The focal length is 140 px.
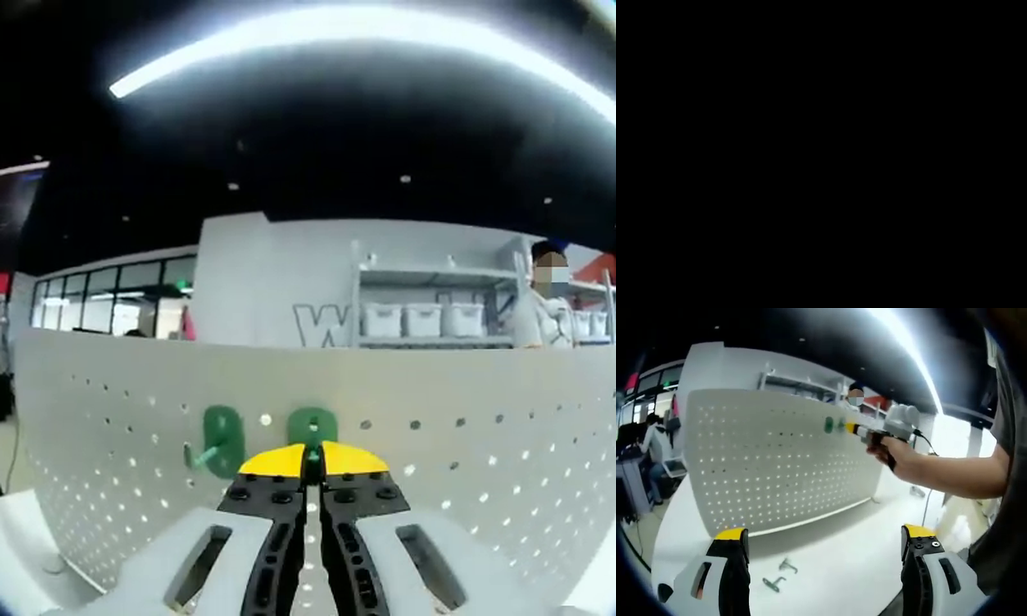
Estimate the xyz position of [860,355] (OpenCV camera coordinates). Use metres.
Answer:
(0.772, -2.293, 2.085)

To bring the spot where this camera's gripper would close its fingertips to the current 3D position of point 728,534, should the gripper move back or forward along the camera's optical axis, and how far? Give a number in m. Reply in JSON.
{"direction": "back", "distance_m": 0.046}

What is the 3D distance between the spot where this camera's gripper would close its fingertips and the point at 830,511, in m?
0.38

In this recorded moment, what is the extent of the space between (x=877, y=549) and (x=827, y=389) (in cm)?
279.2

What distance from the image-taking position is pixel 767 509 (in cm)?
32.3

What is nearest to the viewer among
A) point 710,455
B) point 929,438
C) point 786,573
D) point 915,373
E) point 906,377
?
point 710,455

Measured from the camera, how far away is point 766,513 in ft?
1.07

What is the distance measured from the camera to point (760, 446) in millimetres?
267

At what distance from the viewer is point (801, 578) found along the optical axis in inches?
8.89

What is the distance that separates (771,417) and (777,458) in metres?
0.09

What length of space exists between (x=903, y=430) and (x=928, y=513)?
599 millimetres

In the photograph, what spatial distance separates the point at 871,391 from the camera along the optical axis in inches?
145.10

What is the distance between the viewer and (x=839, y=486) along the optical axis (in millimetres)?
463

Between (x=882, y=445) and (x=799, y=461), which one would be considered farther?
(x=799, y=461)

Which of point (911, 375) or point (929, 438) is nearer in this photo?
point (911, 375)

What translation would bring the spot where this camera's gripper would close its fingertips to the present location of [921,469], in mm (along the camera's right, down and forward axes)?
(184, -42, 81)

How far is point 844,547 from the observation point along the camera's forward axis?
13.46 inches

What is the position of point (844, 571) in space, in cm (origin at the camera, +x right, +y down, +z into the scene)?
(5.3, 26.2, 25.6)

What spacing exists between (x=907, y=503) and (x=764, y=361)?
3.10m

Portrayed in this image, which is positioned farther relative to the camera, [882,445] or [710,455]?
[882,445]

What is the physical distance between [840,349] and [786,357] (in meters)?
1.12

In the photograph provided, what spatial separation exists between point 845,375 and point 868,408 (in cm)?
115.2

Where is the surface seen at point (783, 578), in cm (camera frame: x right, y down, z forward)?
(-8.9, 25.2, 21.5)

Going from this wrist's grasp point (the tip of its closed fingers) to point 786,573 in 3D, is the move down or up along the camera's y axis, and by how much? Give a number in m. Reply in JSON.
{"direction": "down", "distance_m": 0.198}

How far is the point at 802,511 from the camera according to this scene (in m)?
0.40

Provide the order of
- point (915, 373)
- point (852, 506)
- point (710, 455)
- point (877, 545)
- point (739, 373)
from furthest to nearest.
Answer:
point (915, 373) → point (739, 373) → point (852, 506) → point (877, 545) → point (710, 455)

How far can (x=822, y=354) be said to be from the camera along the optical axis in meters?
2.21
